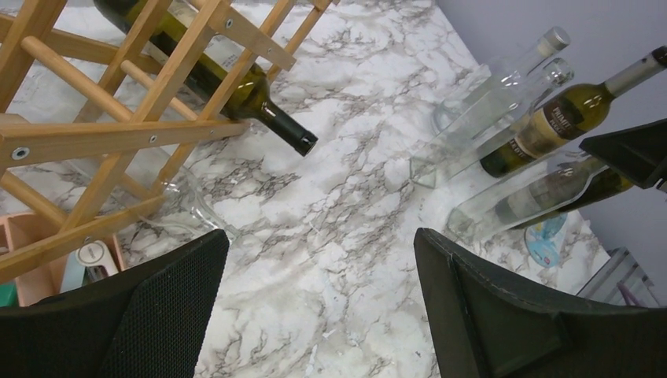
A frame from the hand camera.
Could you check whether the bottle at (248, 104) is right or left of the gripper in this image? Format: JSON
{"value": "left"}
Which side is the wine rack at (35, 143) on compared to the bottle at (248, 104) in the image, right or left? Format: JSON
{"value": "left"}
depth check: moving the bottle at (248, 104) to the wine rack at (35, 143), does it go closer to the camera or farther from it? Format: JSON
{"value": "closer"}
